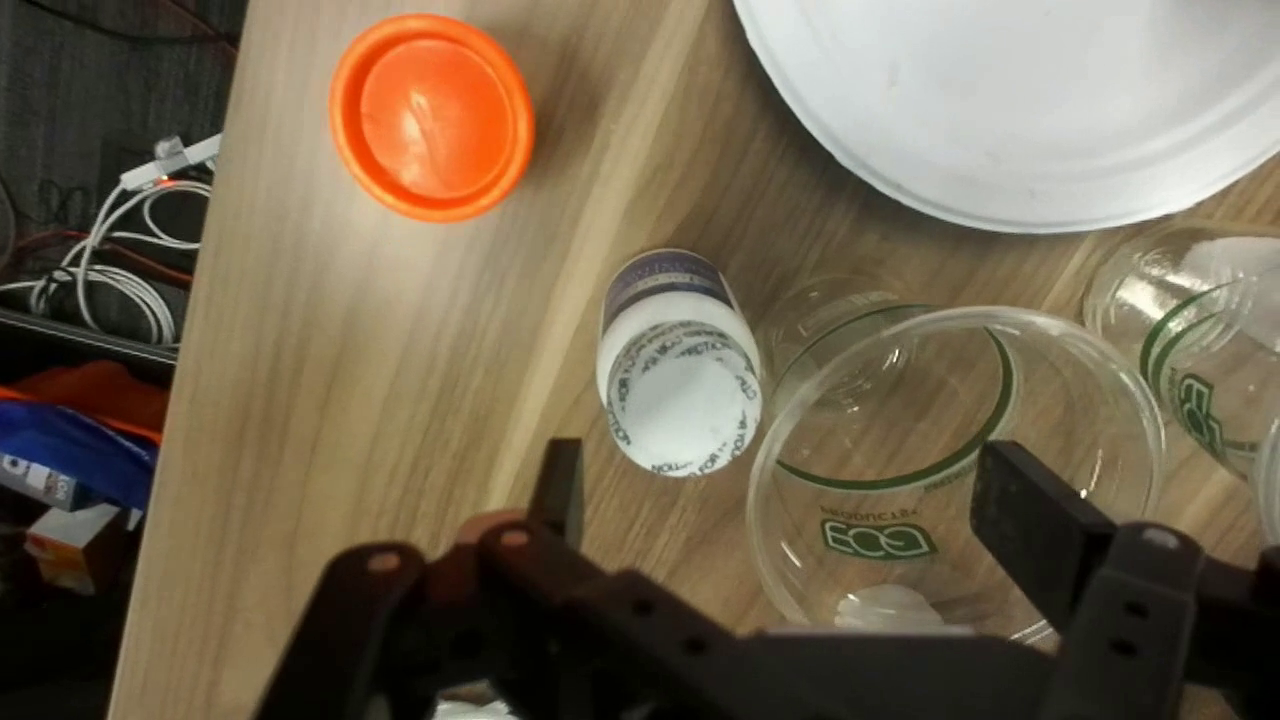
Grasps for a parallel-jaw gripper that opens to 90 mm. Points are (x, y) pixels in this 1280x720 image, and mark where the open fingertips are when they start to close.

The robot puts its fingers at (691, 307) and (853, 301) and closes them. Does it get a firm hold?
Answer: No

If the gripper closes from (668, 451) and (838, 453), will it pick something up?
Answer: Yes

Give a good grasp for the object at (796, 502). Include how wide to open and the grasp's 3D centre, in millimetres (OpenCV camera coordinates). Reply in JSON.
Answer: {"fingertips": [[692, 482], [807, 457]], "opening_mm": 31, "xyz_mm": [29, 29, 197]}

